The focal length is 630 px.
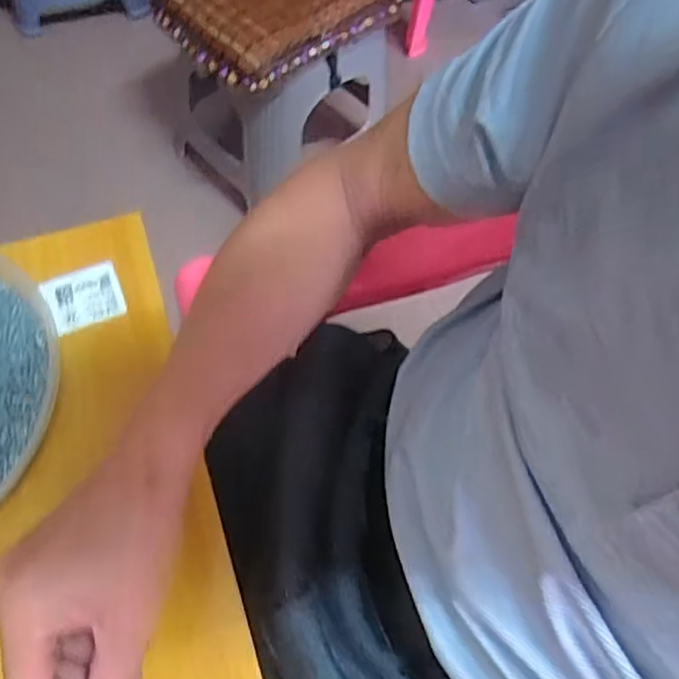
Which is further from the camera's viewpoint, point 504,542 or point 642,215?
point 504,542

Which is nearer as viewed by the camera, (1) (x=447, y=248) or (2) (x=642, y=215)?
(2) (x=642, y=215)

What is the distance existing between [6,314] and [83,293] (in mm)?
60

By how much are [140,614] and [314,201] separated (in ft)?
0.82

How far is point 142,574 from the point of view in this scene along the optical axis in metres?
0.27

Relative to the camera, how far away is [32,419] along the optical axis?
373mm

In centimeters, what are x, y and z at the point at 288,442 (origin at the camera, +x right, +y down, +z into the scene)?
(-4.2, 7.4, 45.6)

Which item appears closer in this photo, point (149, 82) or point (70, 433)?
point (70, 433)

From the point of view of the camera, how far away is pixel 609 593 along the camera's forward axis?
29.3cm

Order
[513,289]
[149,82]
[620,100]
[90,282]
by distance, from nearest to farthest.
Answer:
[620,100], [513,289], [90,282], [149,82]

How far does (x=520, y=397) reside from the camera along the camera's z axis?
0.34m

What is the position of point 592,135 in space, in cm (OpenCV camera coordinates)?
(10.1, -8.6, 28.2)

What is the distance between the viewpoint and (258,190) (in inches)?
44.92

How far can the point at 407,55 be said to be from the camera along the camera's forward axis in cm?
133.3

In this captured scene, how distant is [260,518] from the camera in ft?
1.38

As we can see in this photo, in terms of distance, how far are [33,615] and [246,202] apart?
987 mm

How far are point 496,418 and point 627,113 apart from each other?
6.30 inches

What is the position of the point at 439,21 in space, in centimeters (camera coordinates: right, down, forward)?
(21.1, -73.2, 147.4)

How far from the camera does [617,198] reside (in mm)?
281

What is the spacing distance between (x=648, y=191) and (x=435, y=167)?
110 mm

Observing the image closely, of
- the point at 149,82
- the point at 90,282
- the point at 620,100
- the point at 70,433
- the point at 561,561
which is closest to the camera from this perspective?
the point at 620,100

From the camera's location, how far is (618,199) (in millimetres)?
281

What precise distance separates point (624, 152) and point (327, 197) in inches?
6.57
